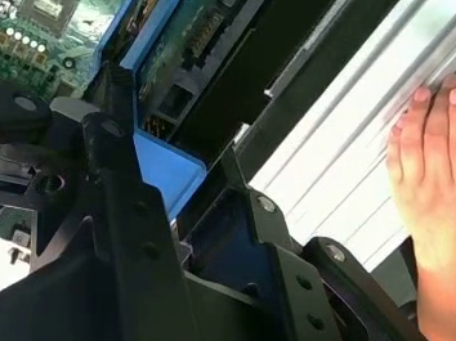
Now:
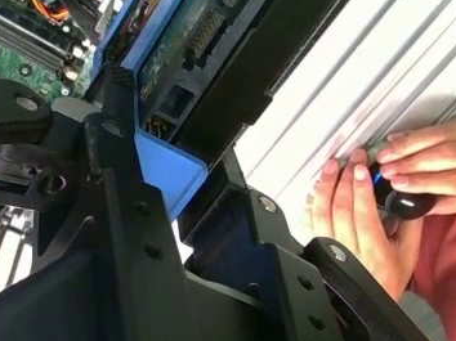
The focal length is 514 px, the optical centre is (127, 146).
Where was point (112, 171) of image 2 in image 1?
on the gripper
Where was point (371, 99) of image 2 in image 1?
out of view
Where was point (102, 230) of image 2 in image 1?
on the gripper
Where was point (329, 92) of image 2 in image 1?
[424, 12]
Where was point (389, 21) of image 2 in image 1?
out of view
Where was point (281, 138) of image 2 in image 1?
[370, 64]
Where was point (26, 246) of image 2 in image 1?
hidden
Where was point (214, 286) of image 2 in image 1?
on the gripper
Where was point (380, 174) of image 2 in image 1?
out of view
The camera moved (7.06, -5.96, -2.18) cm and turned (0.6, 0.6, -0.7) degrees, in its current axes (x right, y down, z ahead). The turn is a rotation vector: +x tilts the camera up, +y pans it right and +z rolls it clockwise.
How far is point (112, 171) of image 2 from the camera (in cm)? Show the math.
In image 1: it moves with the camera, so can't triangulate
Depth: about 9.6 cm
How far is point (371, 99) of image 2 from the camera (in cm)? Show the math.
In image 1: out of view, so can't triangulate
Depth: about 46.9 cm
